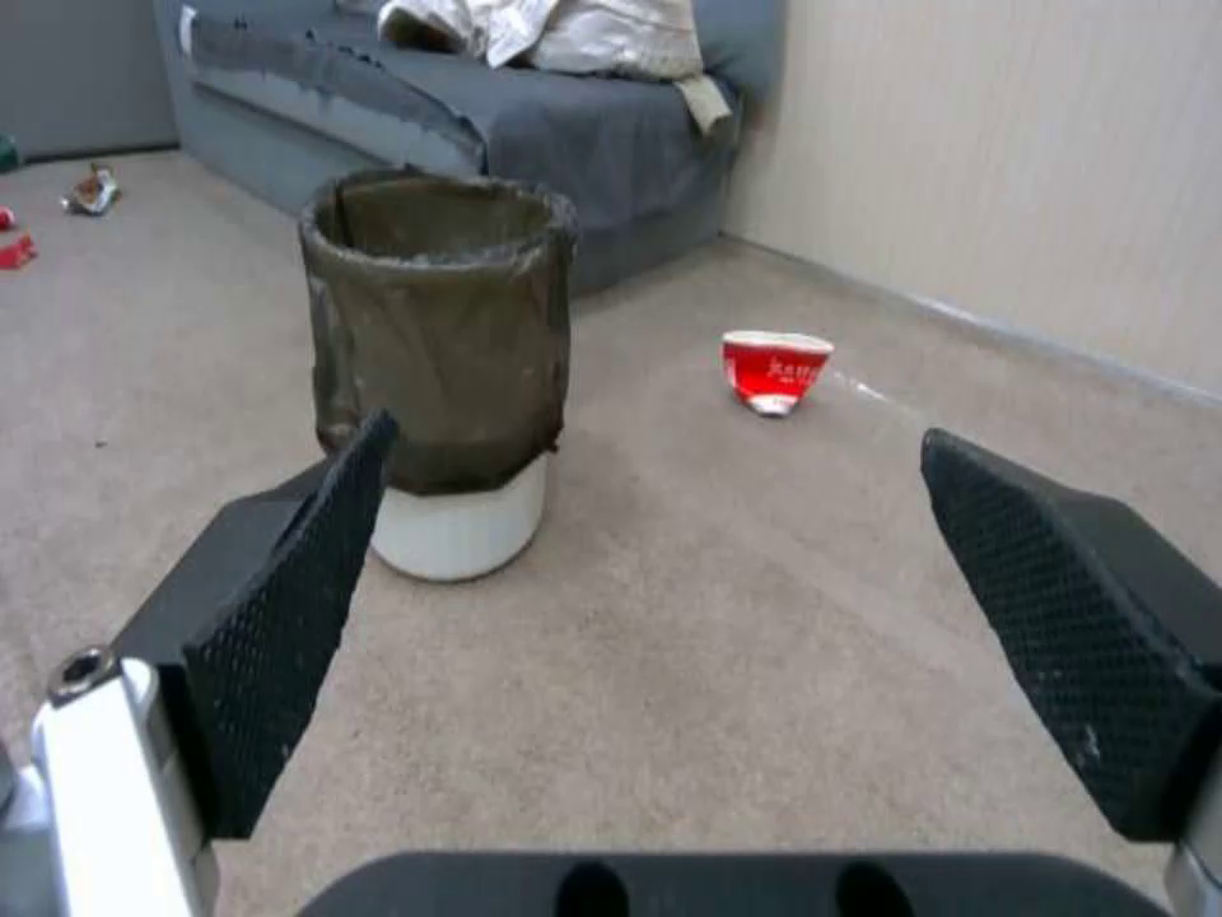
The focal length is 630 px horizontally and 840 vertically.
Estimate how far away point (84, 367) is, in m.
0.880
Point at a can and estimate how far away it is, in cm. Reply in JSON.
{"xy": [439, 357], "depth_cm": 51.9}
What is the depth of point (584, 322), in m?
1.136
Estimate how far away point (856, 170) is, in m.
1.377
